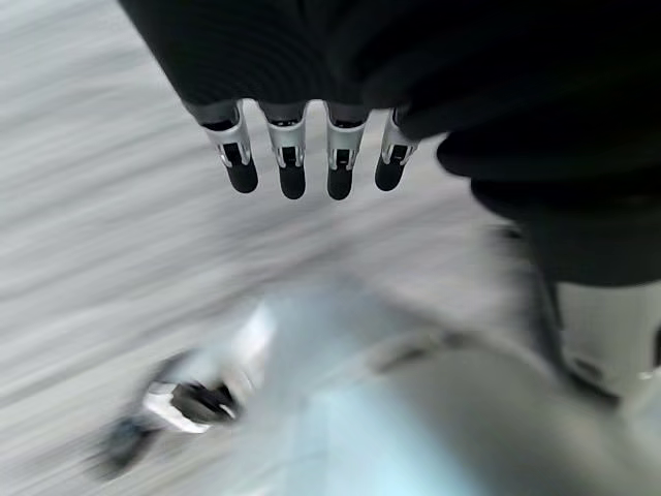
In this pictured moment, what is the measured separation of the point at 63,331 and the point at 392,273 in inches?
23.35

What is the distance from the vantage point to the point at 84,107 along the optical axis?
0.632 meters

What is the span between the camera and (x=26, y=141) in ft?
2.047

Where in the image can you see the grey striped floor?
[93,207]

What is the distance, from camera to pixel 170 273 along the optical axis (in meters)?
0.590

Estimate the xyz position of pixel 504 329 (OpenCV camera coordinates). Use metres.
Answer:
(0.298, 0.111, 0.577)

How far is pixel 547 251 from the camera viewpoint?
12.9cm

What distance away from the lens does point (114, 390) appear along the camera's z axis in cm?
55.8

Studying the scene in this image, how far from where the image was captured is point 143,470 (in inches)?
21.18

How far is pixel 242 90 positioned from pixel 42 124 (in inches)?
32.55

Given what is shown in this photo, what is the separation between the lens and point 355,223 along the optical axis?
1.996 feet

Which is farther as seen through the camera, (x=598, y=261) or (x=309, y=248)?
(x=309, y=248)

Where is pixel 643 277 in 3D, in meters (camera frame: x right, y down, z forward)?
(0.122, 0.004, 0.129)

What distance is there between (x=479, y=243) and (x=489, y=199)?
0.565 metres

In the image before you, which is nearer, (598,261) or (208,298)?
(598,261)

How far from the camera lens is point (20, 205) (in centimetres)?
60.7

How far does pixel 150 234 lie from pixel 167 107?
0.821ft

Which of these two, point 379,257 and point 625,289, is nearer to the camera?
point 625,289
